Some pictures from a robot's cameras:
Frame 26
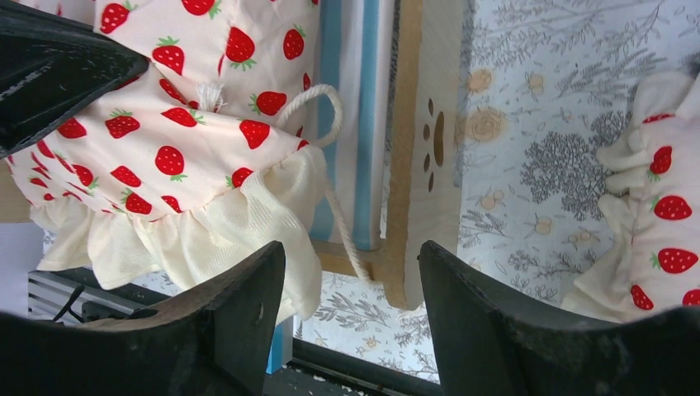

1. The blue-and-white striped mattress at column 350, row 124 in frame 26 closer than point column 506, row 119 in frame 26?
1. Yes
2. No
1. Yes
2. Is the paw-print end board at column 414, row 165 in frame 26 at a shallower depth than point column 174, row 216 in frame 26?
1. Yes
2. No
1. Yes
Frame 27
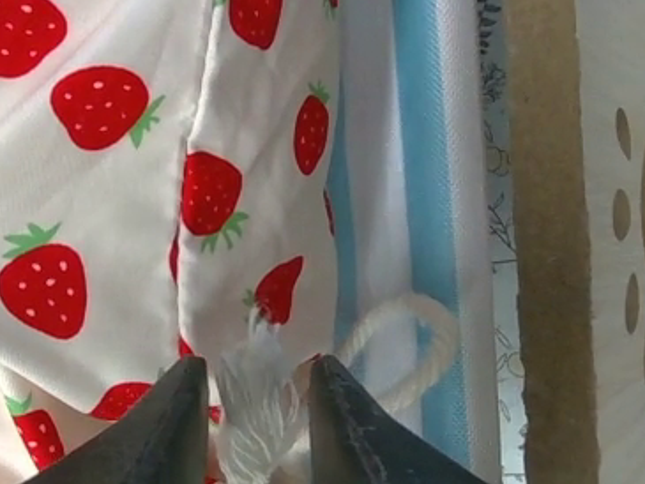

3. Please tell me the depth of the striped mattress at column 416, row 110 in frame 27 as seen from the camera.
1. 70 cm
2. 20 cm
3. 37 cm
2. 20 cm
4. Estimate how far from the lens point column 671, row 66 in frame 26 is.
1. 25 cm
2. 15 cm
1. 25 cm
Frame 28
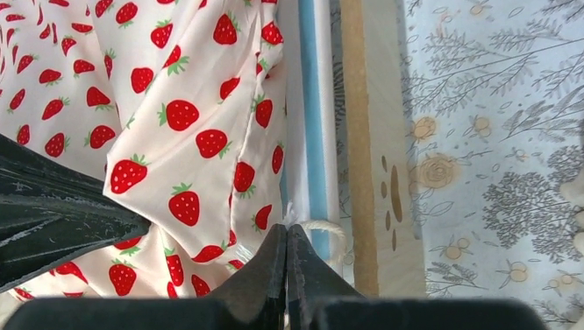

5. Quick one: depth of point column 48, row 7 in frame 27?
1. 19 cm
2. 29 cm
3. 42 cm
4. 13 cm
4. 13 cm
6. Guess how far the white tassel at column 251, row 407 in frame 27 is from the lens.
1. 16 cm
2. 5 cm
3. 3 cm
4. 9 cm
1. 16 cm
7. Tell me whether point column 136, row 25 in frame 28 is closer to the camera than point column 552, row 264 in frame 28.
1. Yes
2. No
1. Yes
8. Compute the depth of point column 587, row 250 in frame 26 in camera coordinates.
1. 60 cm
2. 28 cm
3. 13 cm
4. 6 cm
2. 28 cm
